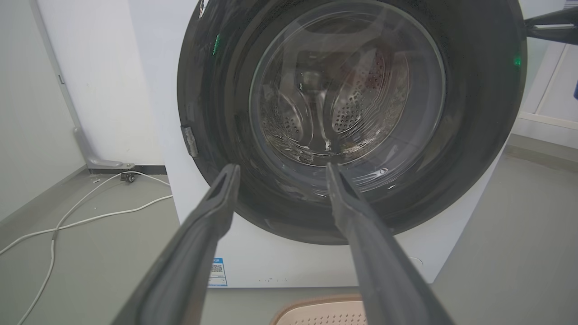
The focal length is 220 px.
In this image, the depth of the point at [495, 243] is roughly 72 centimeters.
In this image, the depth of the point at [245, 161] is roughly 37 centimeters.
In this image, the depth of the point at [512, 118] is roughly 31 centimeters.
